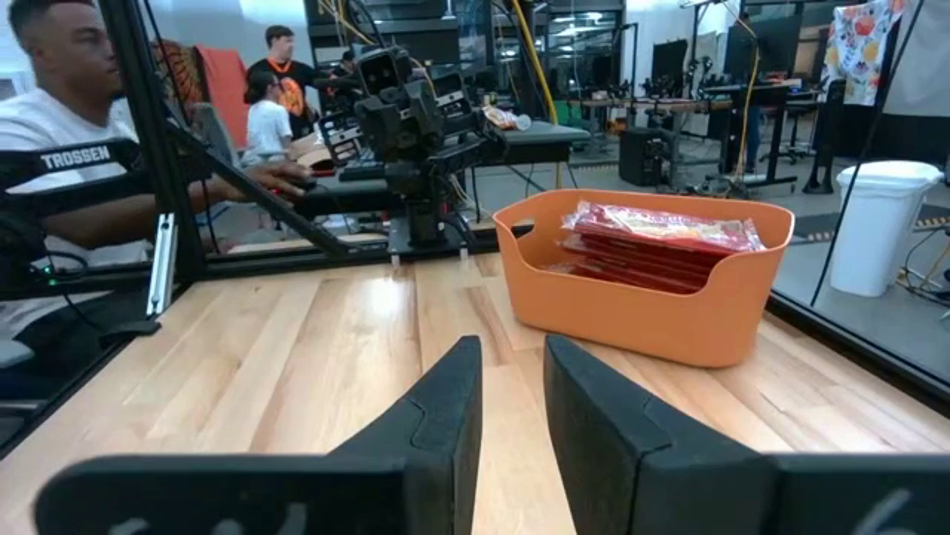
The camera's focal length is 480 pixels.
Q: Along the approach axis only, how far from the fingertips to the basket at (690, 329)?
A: 27.6 cm.
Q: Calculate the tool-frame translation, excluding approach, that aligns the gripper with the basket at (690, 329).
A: 17.8 cm right / 13.8 cm down.
